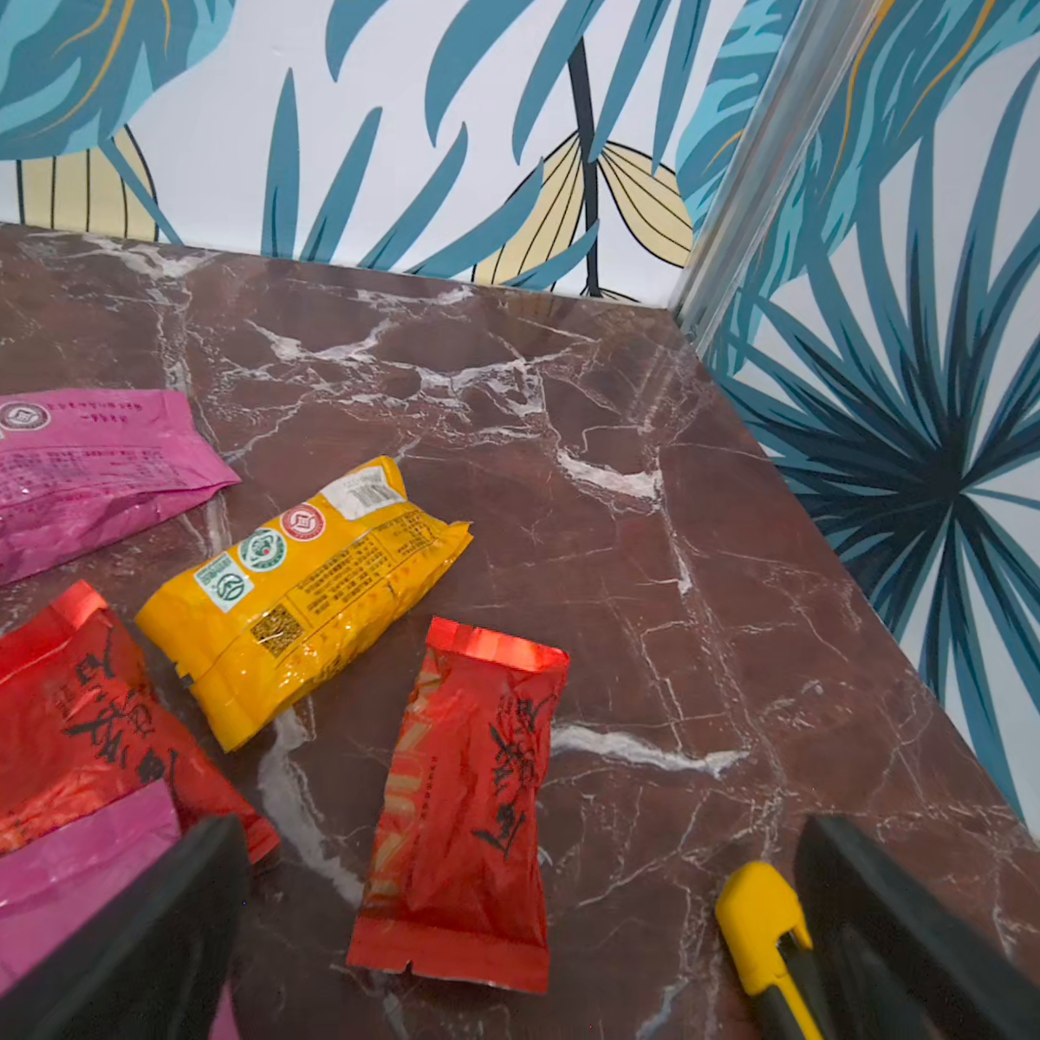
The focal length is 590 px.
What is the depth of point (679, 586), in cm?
29.9
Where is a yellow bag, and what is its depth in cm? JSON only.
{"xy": [259, 622], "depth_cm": 19.2}
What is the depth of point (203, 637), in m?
0.191
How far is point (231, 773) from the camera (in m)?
0.192
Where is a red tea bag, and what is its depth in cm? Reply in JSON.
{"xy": [450, 919], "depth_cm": 16.4}
